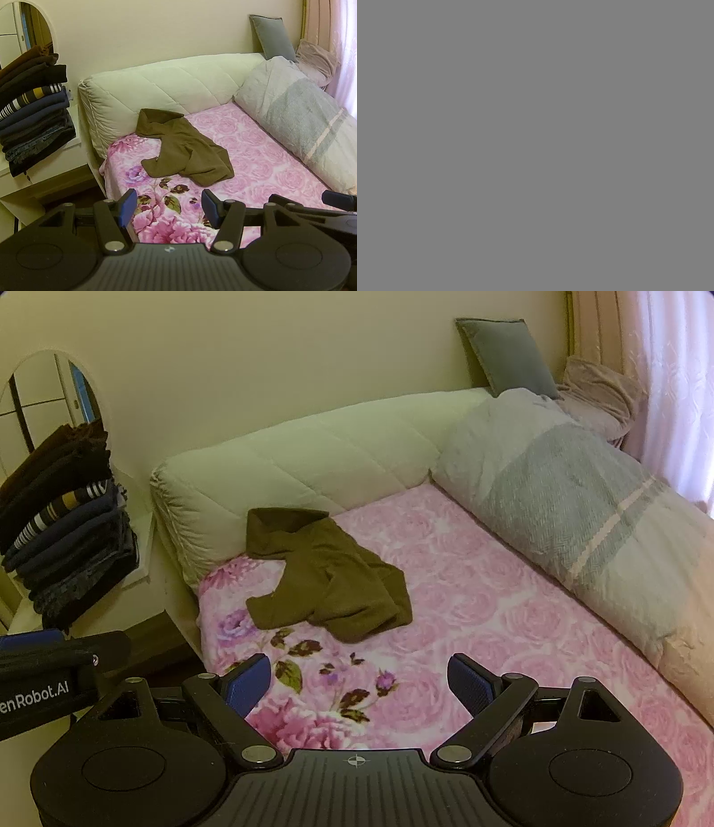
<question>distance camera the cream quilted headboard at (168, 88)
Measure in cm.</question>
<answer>The camera is 86.6 centimetres from the cream quilted headboard at (168, 88).</answer>
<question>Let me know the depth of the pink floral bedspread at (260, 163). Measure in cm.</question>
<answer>Roughly 70.7 centimetres.</answer>
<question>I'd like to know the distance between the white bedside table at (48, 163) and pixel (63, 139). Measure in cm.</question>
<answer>Roughly 13.5 centimetres.</answer>
